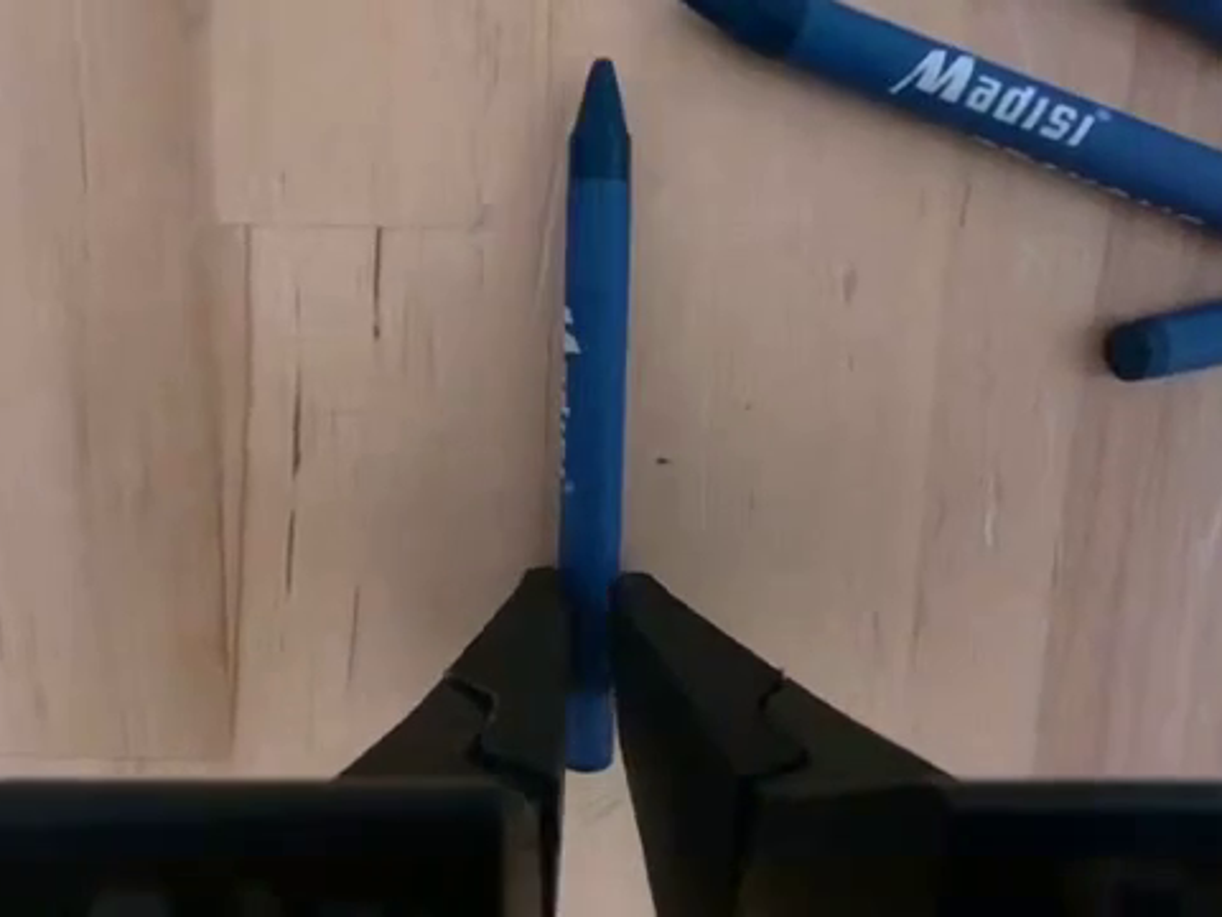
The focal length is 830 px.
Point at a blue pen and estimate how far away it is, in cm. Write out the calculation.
Position in the image: (602, 143)
Endpoints: (582, 770), (604, 62)
Size in the image = sqrt((604 - 582)^2 + (770 - 62)^2) = 708 px
Physical size: about 8.5 cm
Distance = focal length * physical size / size in the image = 830 * 8.5 / 708 = 10.0 cm
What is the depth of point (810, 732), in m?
0.065
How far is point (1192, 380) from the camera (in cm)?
10.0
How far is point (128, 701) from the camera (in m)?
0.106
